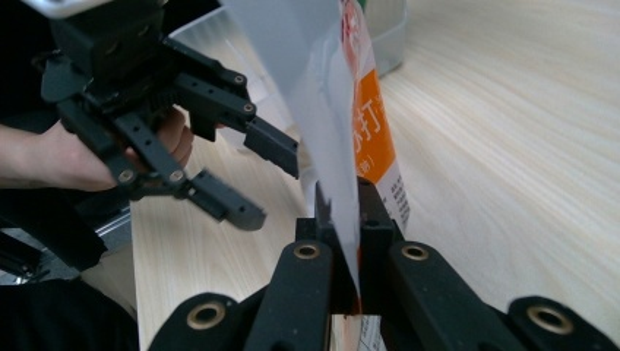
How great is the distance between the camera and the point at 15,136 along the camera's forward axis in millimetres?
244

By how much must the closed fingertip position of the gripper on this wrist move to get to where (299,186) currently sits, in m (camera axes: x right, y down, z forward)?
(-0.018, 0.001, 0.171)

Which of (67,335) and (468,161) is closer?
(468,161)

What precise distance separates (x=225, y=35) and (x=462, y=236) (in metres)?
0.331

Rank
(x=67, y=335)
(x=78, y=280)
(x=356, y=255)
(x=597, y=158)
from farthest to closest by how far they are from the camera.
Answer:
1. (x=78, y=280)
2. (x=67, y=335)
3. (x=597, y=158)
4. (x=356, y=255)

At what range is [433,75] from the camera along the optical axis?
32.7cm

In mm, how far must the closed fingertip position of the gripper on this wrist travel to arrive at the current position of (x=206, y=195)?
75

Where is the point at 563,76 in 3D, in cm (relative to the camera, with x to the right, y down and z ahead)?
(22.3, -8.7, 27.6)

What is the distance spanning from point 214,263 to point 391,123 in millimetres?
201

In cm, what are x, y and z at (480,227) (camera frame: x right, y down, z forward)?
(11.6, 3.4, 21.4)

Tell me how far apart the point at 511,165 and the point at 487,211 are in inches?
1.78

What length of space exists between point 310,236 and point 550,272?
0.175 m

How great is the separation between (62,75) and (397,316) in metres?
0.194

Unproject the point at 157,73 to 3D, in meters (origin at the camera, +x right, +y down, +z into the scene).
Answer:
(-0.088, -0.059, 0.182)

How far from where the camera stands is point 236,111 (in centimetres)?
18.7

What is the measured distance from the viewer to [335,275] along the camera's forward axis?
79mm

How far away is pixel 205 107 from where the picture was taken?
193mm

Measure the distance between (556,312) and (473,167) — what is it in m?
0.211

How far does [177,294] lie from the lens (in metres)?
0.247

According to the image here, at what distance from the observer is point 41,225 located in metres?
0.475

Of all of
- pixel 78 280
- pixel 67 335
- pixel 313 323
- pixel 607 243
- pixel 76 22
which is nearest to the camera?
pixel 313 323

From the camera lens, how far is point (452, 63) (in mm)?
330

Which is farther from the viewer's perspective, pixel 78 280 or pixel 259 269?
pixel 78 280

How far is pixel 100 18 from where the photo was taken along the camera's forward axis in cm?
14.7

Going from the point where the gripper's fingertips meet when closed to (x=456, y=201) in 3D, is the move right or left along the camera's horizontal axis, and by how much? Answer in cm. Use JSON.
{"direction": "right", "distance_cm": 9.9}

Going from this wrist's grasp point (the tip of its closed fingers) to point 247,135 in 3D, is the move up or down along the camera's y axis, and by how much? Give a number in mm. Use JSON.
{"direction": "up", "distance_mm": 33}
